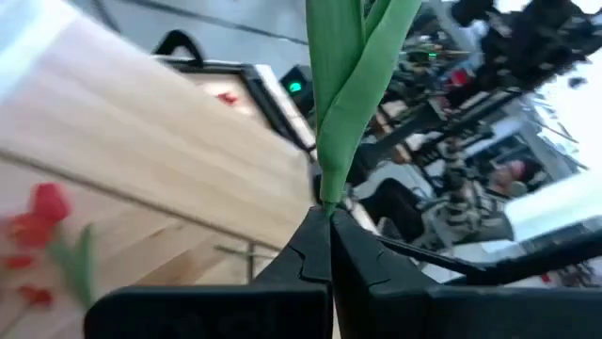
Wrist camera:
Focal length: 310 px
Can you estimate how far pixel [301, 69] is from the leaves at [353, 85]? Report lengths in meters.
2.174

Is the leaves at [353, 85] nearer the camera than pixel [260, 254] is? Reply YES or NO.
YES

How far away does pixel [194, 219] sit from the point where this was shot? Report lengths in meters.
0.301

Is the separation between pixel [301, 69] and the camera under 3 meters? Reply YES or NO.
YES

